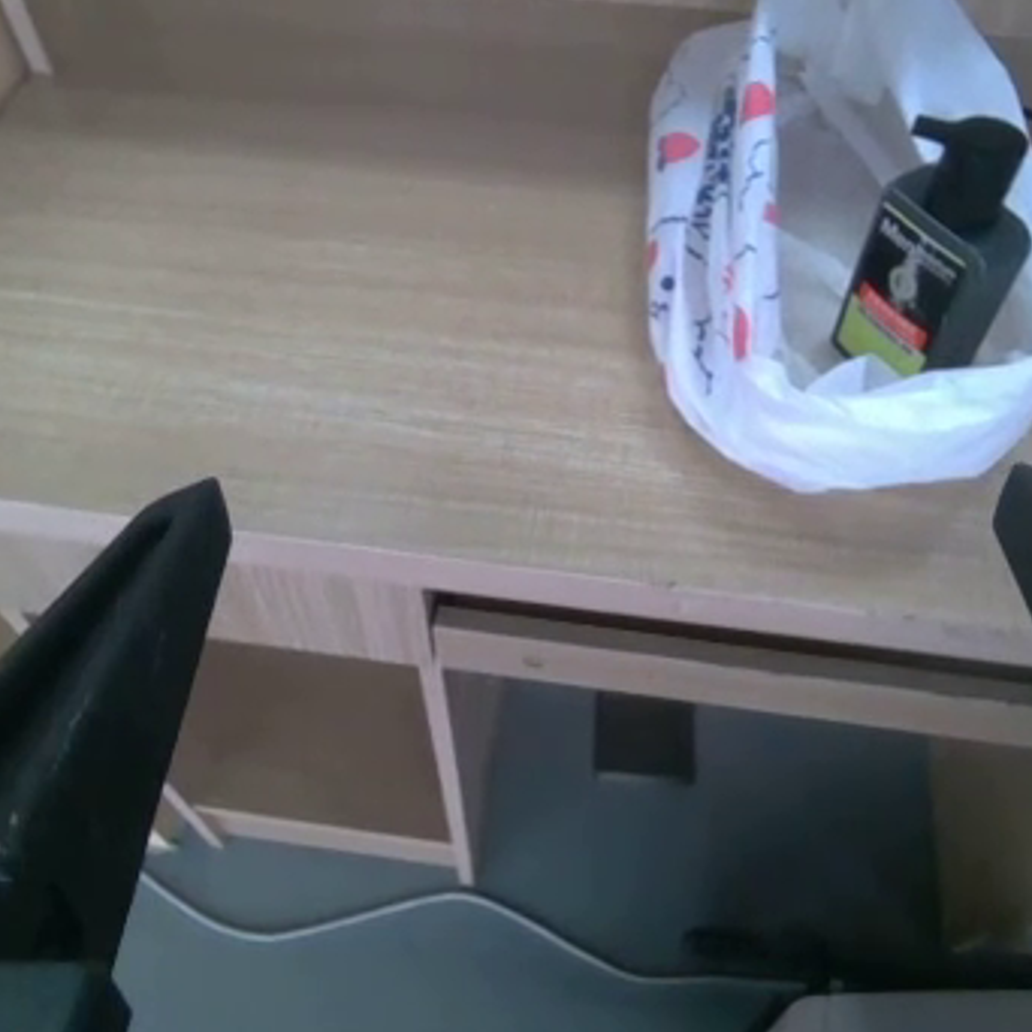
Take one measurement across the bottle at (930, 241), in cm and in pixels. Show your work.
Real span ≈ 6.6 cm
Edge pixels: (876, 217), (1014, 278)
Apparent span = √((1014 − 876)² + (278 − 217)²) = 151 px
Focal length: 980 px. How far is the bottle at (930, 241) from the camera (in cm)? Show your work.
Distance from the camera = focal length × real span ÷ apparent span = 980 × 6.6 ÷ 151 = 42.8 cm
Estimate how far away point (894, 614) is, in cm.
44.7
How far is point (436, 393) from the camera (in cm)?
50.2
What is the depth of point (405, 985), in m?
1.004
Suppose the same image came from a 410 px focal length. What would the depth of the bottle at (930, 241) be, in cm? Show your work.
Distance from the camera = focal length × real span ÷ apparent span = 410 × 6.6 ÷ 151 = 17.9 cm
